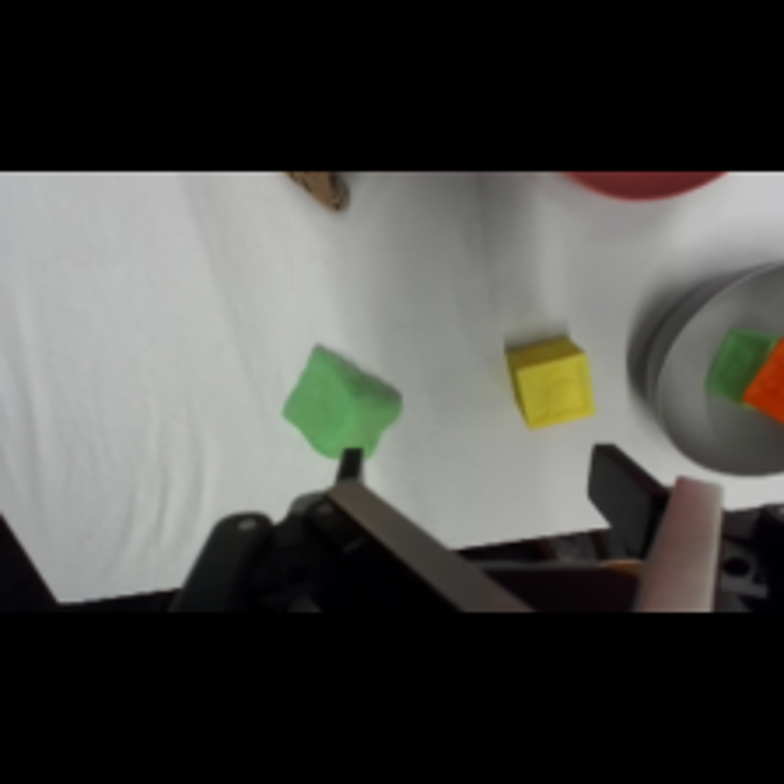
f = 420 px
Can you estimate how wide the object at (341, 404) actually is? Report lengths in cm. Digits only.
8.8
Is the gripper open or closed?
The gripper is open.
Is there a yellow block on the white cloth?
Yes, a yellow block is sitting on the white cloth.
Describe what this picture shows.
A robot gripper reaches over a white cloth holding a green object and a yellow block, with a grey dish of colourful blocks at the right and part of a red object at the top.
